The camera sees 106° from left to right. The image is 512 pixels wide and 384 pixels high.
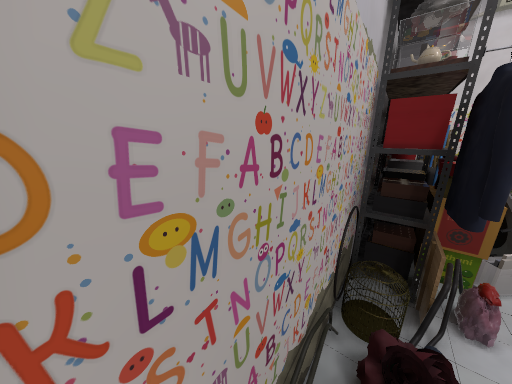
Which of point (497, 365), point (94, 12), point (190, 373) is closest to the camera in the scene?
point (94, 12)

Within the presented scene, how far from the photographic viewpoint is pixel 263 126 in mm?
318

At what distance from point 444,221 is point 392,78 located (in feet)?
3.60

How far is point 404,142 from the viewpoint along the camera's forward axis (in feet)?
4.01

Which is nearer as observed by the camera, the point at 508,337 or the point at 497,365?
the point at 497,365

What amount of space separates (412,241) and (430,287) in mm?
325

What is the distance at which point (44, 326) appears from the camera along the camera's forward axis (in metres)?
0.14

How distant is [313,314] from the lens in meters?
0.85

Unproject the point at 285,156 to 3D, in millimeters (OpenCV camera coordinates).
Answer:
(61, -74, 398)

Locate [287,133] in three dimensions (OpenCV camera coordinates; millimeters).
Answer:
(64, -119, 389)

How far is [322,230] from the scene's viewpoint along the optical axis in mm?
743

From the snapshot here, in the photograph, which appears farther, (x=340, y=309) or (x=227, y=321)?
(x=340, y=309)

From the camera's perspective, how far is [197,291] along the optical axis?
257mm

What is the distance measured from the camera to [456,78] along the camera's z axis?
3.982 ft

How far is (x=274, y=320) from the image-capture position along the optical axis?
49.4 cm

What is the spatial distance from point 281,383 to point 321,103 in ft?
2.88

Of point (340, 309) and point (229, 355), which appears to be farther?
point (340, 309)

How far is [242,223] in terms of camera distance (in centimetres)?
31.4

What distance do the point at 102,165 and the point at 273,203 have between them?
288mm

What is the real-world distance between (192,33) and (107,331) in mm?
296

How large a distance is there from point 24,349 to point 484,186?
1.43 metres

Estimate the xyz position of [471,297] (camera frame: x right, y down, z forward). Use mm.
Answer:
(1267, 620, 1127)

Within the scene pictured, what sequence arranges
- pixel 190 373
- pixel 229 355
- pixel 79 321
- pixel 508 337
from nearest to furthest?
pixel 79 321, pixel 190 373, pixel 229 355, pixel 508 337
